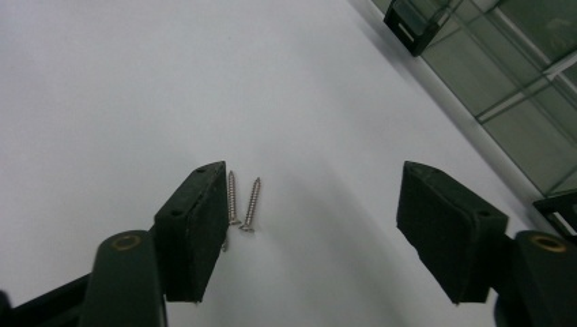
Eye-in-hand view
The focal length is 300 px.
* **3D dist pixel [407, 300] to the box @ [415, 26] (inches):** 4.9
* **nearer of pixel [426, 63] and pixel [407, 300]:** pixel [407, 300]
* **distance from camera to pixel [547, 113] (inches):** 4.6
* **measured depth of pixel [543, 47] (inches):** 6.4
